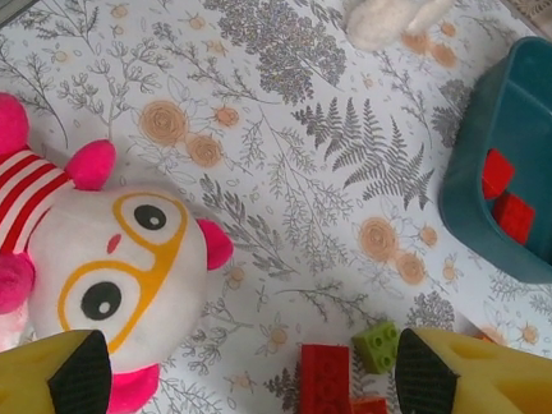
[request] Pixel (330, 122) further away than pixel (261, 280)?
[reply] yes
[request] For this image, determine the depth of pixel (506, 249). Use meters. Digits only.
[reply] 0.446
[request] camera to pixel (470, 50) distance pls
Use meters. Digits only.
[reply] 0.575
